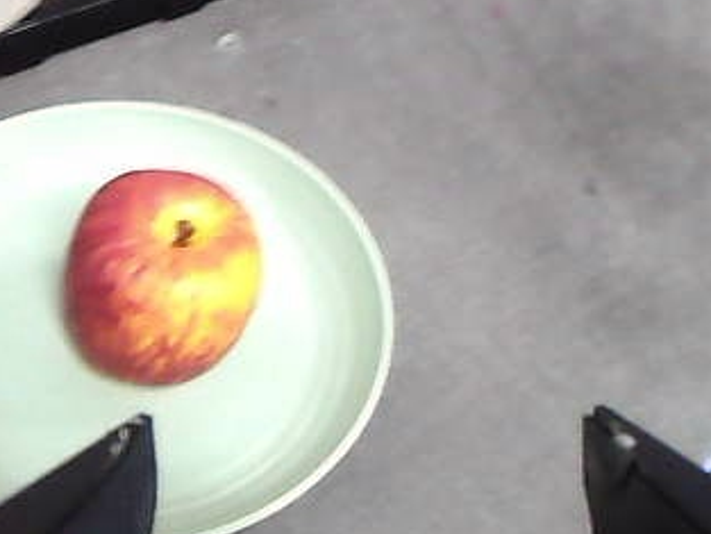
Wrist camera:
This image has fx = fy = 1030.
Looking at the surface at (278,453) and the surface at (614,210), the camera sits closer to the surface at (278,453).
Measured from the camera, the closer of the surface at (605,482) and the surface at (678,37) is the surface at (605,482).
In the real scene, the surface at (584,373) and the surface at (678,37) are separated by 25.4 cm, point to point.
